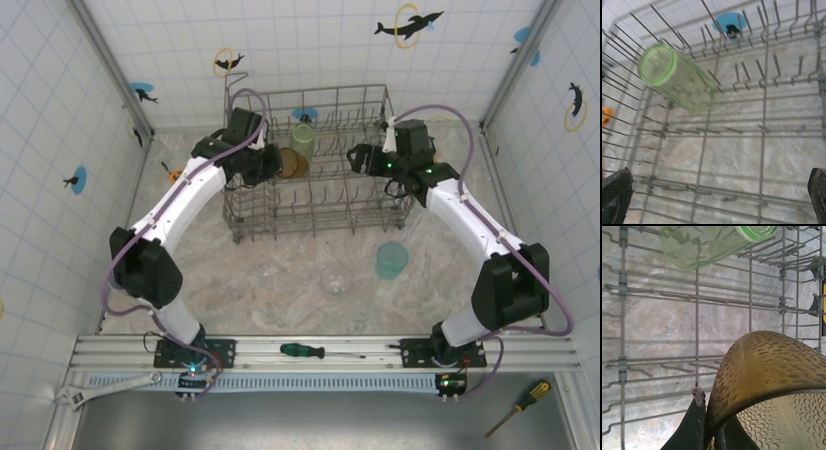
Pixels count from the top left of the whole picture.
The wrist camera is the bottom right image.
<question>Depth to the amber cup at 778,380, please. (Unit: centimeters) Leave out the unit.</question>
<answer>7.0</answer>
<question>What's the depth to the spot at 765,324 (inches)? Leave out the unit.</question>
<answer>16.2</answer>
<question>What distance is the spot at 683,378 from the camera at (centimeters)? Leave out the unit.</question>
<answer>31.4</answer>
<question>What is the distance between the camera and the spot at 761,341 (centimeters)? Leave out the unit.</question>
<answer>11.0</answer>
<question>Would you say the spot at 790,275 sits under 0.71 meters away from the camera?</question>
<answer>Yes.</answer>
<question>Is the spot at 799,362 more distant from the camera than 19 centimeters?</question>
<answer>No.</answer>
